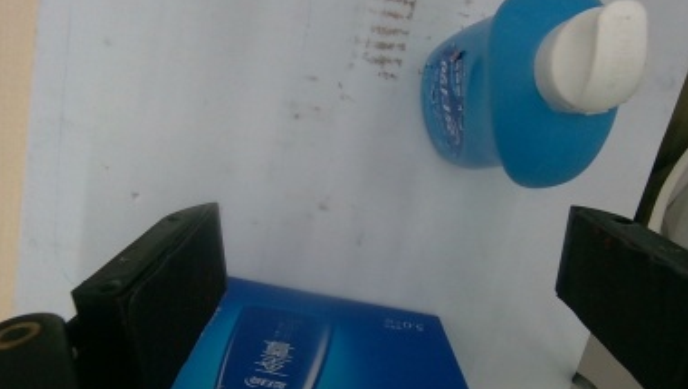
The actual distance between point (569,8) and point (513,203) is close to 8.1 in.
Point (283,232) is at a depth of 12.9 in.
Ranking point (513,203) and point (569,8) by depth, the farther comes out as point (513,203).
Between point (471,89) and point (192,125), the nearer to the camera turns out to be point (471,89).
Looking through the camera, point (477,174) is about 12.6 in away.
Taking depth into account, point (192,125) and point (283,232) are 4.4 in apart.
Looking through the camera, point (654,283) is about 2.7 in away.
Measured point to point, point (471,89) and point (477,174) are 5.7 in apart.
